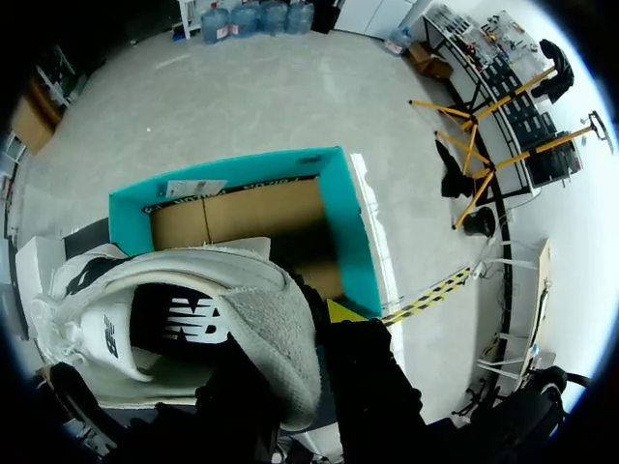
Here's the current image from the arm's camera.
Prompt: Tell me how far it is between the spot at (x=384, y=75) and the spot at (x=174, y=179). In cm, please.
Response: 228.3 cm.

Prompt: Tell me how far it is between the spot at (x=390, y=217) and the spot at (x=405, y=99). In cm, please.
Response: 133.5 cm.

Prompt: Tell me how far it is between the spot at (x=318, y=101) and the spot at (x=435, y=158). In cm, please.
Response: 118.6 cm.

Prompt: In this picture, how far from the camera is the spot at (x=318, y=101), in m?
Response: 1.388 m.

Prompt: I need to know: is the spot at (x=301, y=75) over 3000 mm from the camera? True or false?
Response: False.

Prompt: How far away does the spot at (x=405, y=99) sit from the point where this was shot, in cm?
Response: 163.3 cm.

